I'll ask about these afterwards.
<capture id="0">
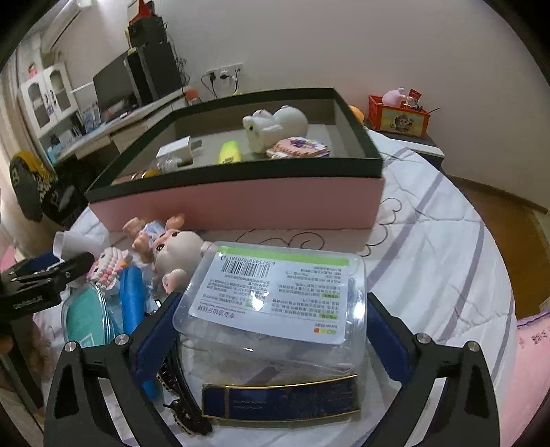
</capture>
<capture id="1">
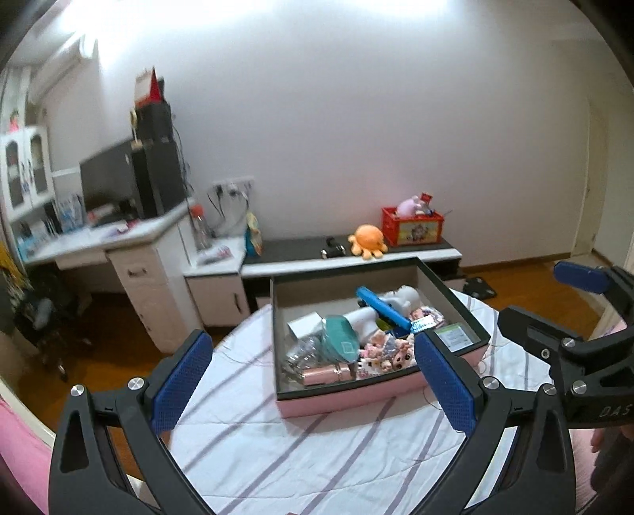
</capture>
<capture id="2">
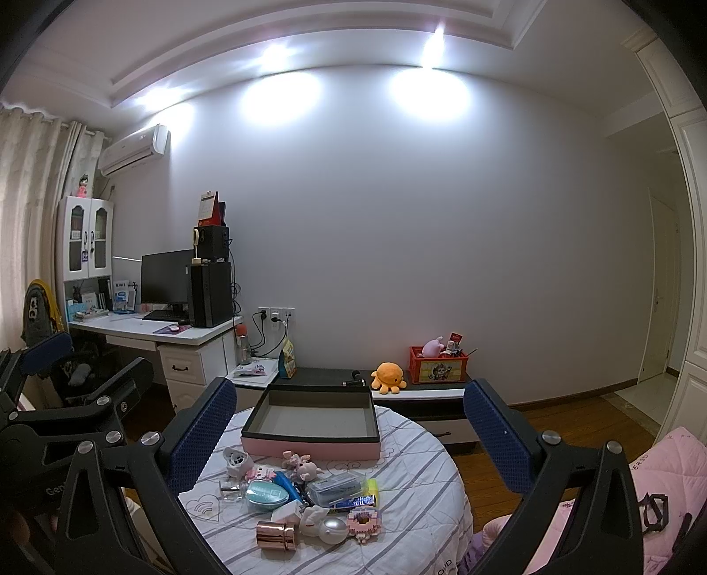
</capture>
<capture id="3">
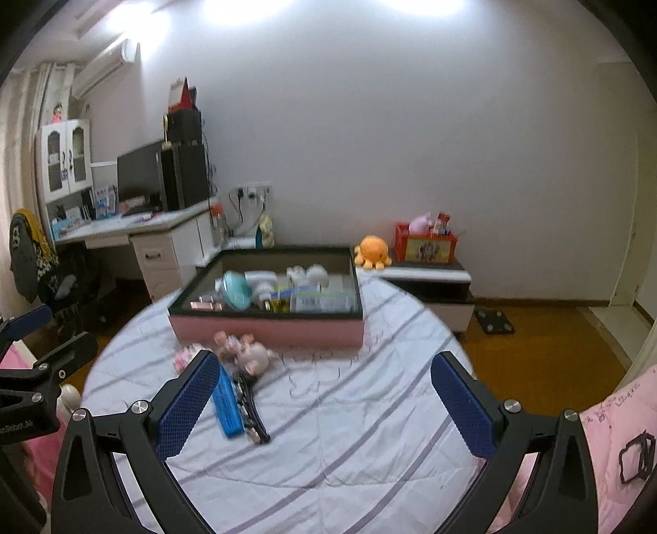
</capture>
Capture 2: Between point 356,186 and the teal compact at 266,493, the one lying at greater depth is point 356,186.
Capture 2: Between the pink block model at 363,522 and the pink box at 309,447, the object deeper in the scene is the pink box.
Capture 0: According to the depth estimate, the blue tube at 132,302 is 4.7 in from the camera.
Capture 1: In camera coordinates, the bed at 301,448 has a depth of 8.2 in.
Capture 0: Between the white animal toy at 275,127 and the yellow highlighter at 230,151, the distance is 2.2 in.
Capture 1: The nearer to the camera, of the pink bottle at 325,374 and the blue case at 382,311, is the pink bottle.
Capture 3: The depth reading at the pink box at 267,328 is 12.6 in.
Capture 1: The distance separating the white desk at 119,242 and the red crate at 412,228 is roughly 57.2 in.
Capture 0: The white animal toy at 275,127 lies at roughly 7.7 in from the camera.
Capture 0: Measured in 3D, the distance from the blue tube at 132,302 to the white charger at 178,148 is 8.3 in.
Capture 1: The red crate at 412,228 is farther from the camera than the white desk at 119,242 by 16.7 in.
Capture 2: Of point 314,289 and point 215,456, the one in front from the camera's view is point 215,456.
